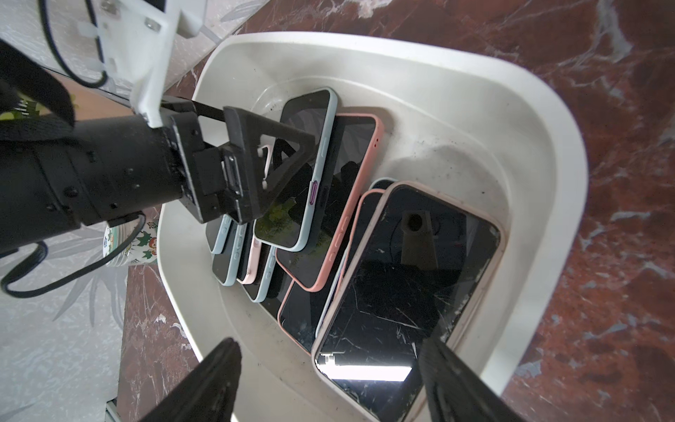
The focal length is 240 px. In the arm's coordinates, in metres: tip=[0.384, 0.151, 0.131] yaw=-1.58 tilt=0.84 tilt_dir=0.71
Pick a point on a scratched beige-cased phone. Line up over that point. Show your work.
Scratched beige-cased phone: at (409, 278)
Going straight down, the gripper lands at: (404, 305)
Gap right in the image ≈ 0.004 m
Gap up in the image ≈ 0.018 m
Image right, in the arm's axes = (cos(yaw), sin(yaw)) = (cos(-1.58), sin(-1.58)) = (-0.009, -1.000)
Image up, in the arm's axes = (-sin(yaw), cos(yaw)) = (1.000, -0.009)
Move = gap right * image right + gap up * image up = 0.004 * (-0.009, -1.000) + 0.018 * (1.000, -0.009) = (0.018, -0.004) m
Target = tip + move = (0.384, 0.151) + (0.018, -0.004) = (0.402, 0.147) m
Distance to move = sqrt(0.018^2 + (-0.004)^2) = 0.018 m
Lined up before moving (within 0.02 m)? 0.018 < 0.02, so yes
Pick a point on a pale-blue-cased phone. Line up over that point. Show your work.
Pale-blue-cased phone: at (310, 109)
Going straight down, the gripper lands at: (404, 305)
Gap right in the image ≈ -0.089 m
Gap up in the image ≈ 0.163 m
Image right, in the arm's axes = (cos(yaw), sin(yaw)) = (cos(-1.58), sin(-1.58)) = (-0.009, -1.000)
Image up, in the arm's axes = (-sin(yaw), cos(yaw)) = (1.000, -0.009)
Move = gap right * image right + gap up * image up = -0.089 * (-0.009, -1.000) + 0.163 * (1.000, -0.009) = (0.164, 0.088) m
Target = tip + move = (0.384, 0.151) + (0.164, 0.088) = (0.548, 0.239) m
Distance to move = sqrt(0.164^2 + 0.088^2) = 0.186 m
Lined up before moving (within 0.02 m)? 0.186 >= 0.02, so no
